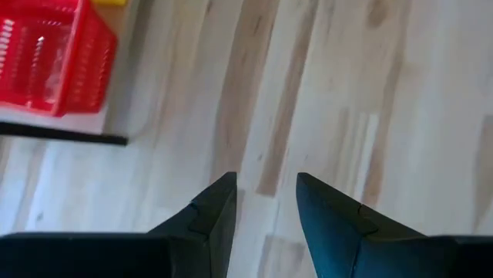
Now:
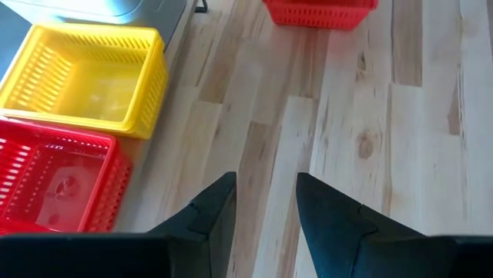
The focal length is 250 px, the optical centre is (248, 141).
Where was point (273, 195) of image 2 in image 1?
[268, 72]
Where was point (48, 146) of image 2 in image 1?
[32, 28]
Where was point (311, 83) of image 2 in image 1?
out of view
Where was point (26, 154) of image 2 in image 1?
[11, 36]
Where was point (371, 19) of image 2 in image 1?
out of view
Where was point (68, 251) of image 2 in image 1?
on the gripper
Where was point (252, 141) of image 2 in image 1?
[246, 15]
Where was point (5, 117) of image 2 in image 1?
out of view
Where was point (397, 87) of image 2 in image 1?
out of view
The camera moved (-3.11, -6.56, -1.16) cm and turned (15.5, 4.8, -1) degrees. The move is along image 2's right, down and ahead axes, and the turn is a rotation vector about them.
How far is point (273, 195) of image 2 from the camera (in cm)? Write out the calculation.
Match in image 1: (268, 72)
Lens distortion: small
Without the rotation = (268, 72) rotated by (-15.5, -4.8, 1) degrees = (247, 142)
Disparity in y = 142 - 195 = -53 px
Pixels from centre = 142 - 141 = 1 px
Depth = (focal length * move down - pixels from centre * move ahead) / disparity = (250 * (-6.56) - 1 * (-1.16)) / (-53) = (-1640 - (-1.16)) / (-53) = -1638.84 / (-53) = 30.9 cm
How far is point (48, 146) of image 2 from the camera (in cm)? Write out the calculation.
Match in image 1: (32, 28)
Lens distortion: small
Without the rotation = (32, 28) rotated by (-15.5, -4.8, 1) degrees = (15, 93)
Disparity in y = 93 - 146 = -53 px
Pixels from centre = 93 - 141 = -48 px
Depth = (focal length * move down - pixels from centre * move ahead) / disparity = (250 * (-6.56) - (-48) * (-1.16)) / (-53) = (-1640 - 55.68) / (-53) = -1695.68 / (-53) = 32.0 cm
